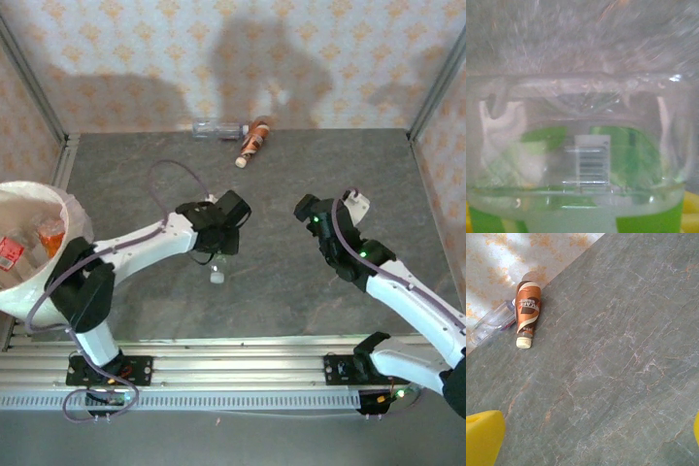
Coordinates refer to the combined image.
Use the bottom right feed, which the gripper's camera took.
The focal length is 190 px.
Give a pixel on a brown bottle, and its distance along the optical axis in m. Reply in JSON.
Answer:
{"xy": [527, 310], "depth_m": 0.456}

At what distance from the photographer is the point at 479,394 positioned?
0.508 metres

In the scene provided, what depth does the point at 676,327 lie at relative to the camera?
0.281 metres

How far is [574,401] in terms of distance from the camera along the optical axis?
33.7 centimetres

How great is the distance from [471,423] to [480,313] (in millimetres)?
546

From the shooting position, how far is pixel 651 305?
0.322 meters

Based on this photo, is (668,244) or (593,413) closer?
(593,413)

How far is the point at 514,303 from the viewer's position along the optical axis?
0.482 meters

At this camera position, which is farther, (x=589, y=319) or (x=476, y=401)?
(x=476, y=401)

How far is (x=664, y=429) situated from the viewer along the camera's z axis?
239 mm

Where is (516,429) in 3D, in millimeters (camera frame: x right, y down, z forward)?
(-130, 159, 388)

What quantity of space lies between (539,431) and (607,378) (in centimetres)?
16.3

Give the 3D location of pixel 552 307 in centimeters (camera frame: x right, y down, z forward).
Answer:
(-7.5, -10.5, 48.0)

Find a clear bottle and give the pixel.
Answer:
(490, 324)

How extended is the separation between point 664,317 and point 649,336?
0.131 feet

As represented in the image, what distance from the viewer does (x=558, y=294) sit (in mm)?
486

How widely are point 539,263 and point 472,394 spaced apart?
38.6cm

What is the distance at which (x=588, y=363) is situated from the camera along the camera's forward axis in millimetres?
350

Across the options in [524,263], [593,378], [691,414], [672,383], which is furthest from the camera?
[524,263]
